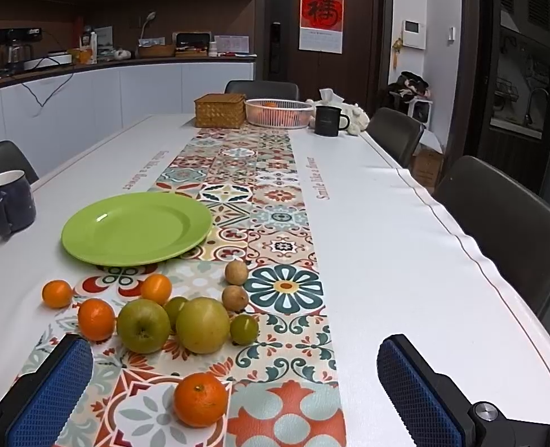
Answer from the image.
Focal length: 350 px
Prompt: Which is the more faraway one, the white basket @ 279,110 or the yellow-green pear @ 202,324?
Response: The white basket sits farther back.

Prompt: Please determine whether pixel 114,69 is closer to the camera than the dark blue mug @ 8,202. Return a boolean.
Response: False

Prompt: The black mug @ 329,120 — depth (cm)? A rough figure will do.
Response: Roughly 112 cm.

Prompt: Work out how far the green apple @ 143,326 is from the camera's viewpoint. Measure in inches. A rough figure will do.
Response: The depth is 11 in.

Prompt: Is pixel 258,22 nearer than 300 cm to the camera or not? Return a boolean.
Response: True

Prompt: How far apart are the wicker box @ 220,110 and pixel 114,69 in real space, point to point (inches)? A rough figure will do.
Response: Somewhere around 49 in.

